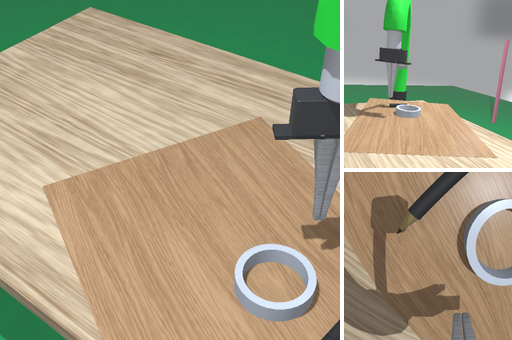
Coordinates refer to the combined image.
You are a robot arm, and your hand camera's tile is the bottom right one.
- the point at (464, 296) z-depth: 19.3 cm
- camera-to-marker at pixel (437, 191) distance: 13.7 cm
- nearer the camera, the point at (399, 330) or the point at (459, 209): the point at (459, 209)
